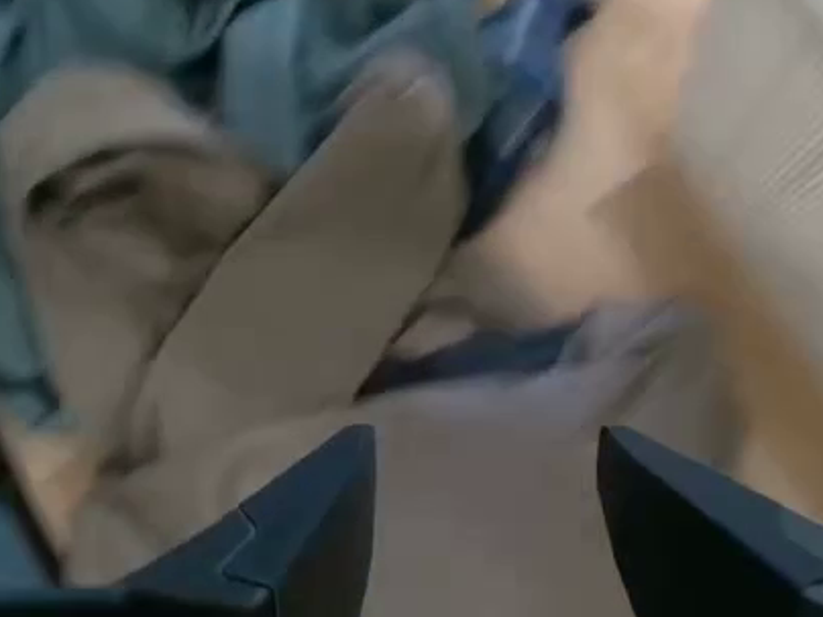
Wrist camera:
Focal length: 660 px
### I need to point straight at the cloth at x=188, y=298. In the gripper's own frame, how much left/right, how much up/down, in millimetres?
Shift 135 millimetres left and 47 millimetres down.

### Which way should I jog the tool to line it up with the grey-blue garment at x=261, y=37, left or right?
Left, I think.

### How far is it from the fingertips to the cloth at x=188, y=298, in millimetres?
Looks like 279 millimetres.

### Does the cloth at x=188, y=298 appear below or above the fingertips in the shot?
The cloth at x=188, y=298 appears above the fingertips in the shot.

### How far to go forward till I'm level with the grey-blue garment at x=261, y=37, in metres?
0.291 metres or so.

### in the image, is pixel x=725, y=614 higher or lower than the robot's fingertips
Pixel x=725, y=614 is lower in the image.

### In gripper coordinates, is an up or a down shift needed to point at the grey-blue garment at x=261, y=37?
It's up.

